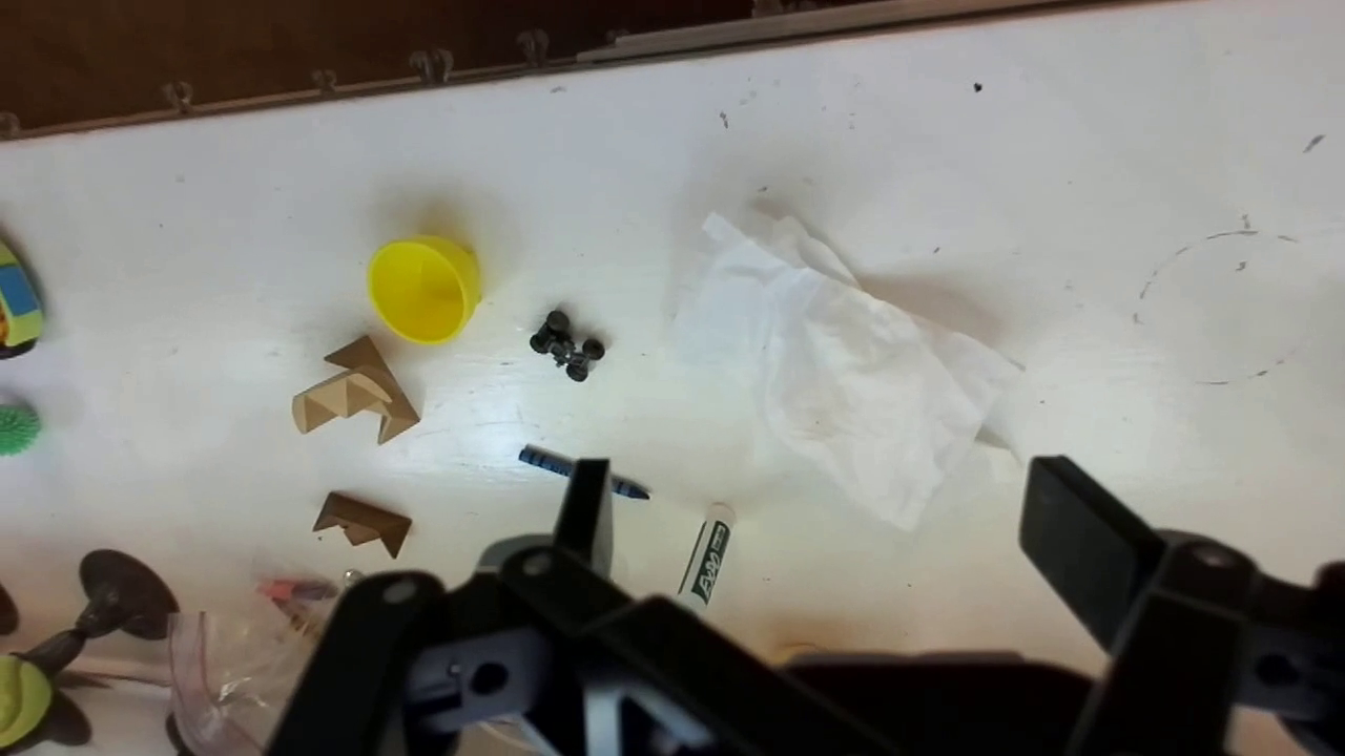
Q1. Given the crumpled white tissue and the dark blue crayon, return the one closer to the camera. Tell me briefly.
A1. The crumpled white tissue is closer.

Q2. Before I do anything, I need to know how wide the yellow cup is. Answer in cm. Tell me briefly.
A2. It measures about 6.2 centimetres.

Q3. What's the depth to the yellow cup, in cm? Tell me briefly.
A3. I'd say 42.9 centimetres.

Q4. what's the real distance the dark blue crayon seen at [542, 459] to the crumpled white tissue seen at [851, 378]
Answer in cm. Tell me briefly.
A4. About 20.3 centimetres.

